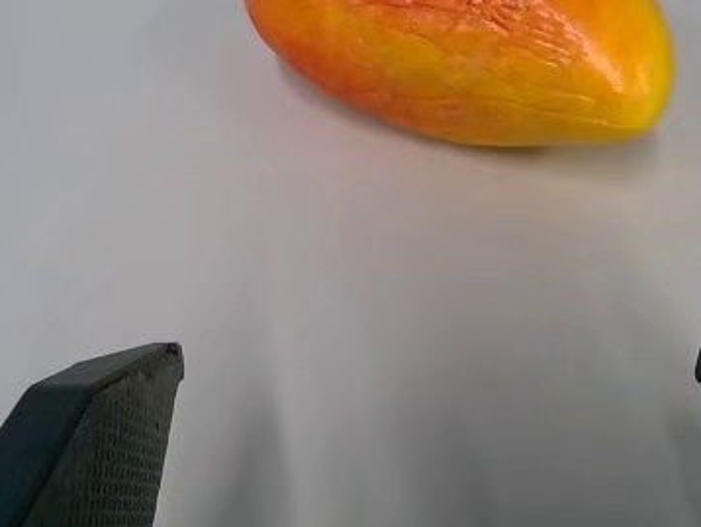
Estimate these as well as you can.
Length of the straight line joining the mango at (455, 8) and the surface at (674, 294)? approx. 0.07 meters
Between the surface at (228, 273) and the surface at (312, 116), how far is it? approx. 0.06 meters
From the camera's point of view, which is nearer: the surface at (312, 116) or the surface at (228, 273)? the surface at (228, 273)
Can you see whether the mango at (455, 8) or the surface at (232, 498) is farther from the camera? the mango at (455, 8)
For the log: distance between the surface at (232, 498) and the surface at (314, 73)? approx. 0.10 meters
Along the viewing direction, how far away is the surface at (269, 459)? approx. 0.14 meters
What's the distance to the surface at (674, 294) from the camera position? approx. 0.16 meters
